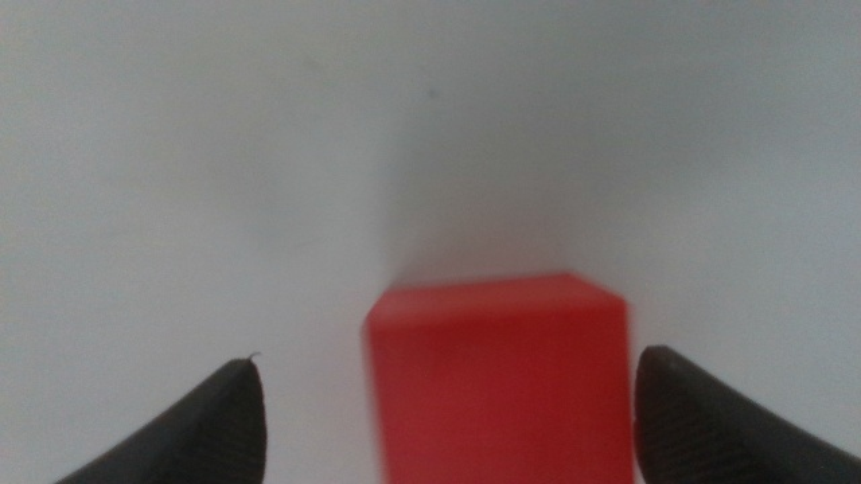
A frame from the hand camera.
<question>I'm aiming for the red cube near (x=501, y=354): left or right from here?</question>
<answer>Easy: right.</answer>
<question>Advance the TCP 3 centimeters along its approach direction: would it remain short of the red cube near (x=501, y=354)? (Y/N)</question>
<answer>N</answer>
